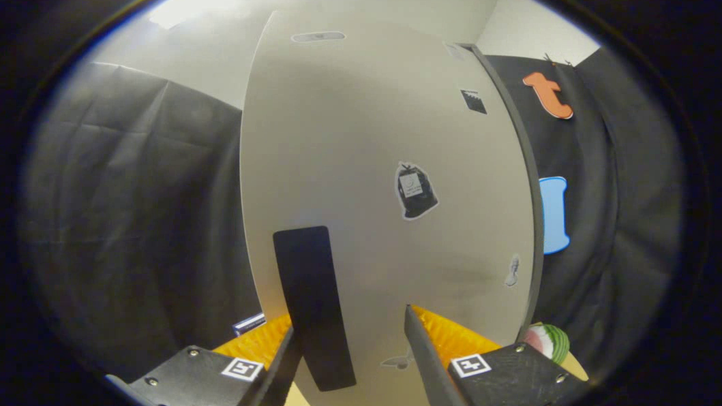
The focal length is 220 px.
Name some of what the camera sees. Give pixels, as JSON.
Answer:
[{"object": "shoe cabinet door", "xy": [388, 193]}]

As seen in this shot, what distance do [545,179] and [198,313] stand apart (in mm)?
1302

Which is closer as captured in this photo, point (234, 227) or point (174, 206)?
point (174, 206)

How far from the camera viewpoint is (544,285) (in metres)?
0.553

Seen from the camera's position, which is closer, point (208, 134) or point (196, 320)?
point (196, 320)

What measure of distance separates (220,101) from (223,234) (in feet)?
2.210

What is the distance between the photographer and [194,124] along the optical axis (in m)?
0.625

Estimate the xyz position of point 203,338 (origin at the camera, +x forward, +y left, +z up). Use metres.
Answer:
(0.487, 0.560, -0.527)

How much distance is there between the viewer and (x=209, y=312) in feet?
1.848

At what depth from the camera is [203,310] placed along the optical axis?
0.547 meters

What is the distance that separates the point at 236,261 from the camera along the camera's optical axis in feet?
2.455

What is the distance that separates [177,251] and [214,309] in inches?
10.77

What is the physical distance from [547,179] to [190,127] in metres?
1.279

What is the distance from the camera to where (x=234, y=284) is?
0.709m

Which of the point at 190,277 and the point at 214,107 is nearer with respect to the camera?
the point at 190,277

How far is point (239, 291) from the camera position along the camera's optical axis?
0.716 m

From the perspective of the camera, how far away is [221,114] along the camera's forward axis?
76.8 cm

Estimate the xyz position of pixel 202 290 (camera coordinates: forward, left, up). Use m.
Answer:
(0.575, 0.557, -0.333)
